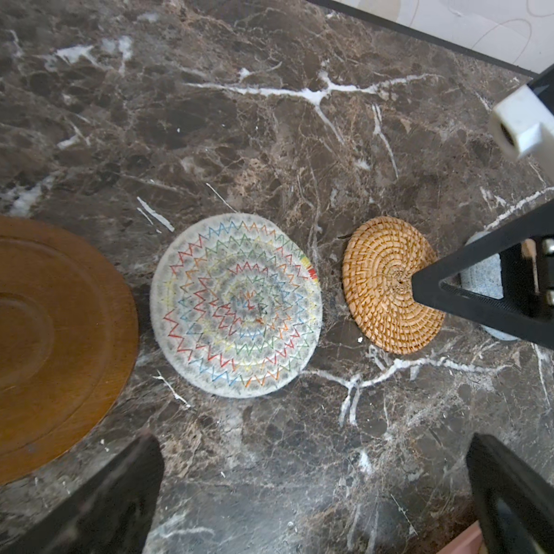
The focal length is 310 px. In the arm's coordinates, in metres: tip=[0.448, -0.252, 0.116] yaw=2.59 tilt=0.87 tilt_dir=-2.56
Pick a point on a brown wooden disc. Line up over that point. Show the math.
Brown wooden disc: pixel (7, 322)
Where the gripper would land: (234, 420)
Offset right in the image: about -0.106 m
Offset up in the image: about 0.045 m
Image right, in the arm's axes = (cos(yaw), sin(yaw)) = (cos(2.59), sin(2.59)) = (-0.852, 0.524)
Image up, in the arm's axes = (-sin(yaw), cos(yaw)) = (-0.524, -0.852)
Move = offset right * image right + offset up * image up = -0.106 * (-0.852, 0.524) + 0.045 * (-0.524, -0.852) = (0.067, -0.094) m
Target = tip + move = (0.448, -0.252) + (0.067, -0.094) = (0.515, -0.346) m
Distance to move = sqrt(0.067^2 + (-0.094)^2) = 0.115 m
Already lined up (within 0.02 m)? 0.115 >= 0.02, so no
